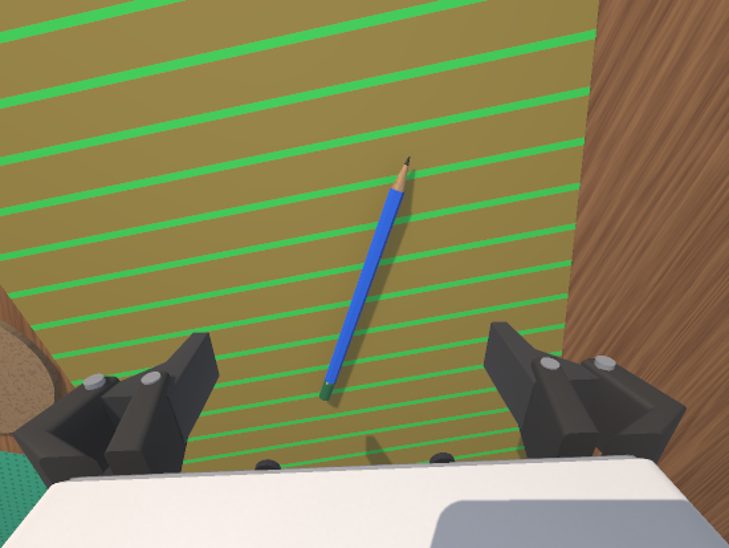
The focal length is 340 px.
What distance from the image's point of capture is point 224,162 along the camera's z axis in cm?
15.8

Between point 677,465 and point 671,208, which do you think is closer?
point 671,208

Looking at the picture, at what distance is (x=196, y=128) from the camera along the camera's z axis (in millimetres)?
151

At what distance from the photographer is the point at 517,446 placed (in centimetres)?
24.7

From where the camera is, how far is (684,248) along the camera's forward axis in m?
0.20

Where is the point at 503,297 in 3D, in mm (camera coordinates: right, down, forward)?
(78, 14, 196)

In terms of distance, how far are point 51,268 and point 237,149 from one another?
119 millimetres

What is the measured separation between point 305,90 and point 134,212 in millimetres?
100

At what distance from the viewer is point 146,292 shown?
0.591ft

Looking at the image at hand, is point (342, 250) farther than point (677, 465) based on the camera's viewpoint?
No

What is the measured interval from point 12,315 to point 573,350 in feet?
1.09

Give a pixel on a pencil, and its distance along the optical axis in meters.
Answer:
(365, 280), 0.178 meters

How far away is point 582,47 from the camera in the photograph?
15.1cm

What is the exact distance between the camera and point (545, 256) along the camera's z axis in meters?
0.19

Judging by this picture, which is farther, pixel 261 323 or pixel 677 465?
pixel 677 465

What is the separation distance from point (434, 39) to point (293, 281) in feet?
0.41

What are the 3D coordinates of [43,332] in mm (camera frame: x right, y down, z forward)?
(-182, 33, 185)

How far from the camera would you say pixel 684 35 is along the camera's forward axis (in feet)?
0.51
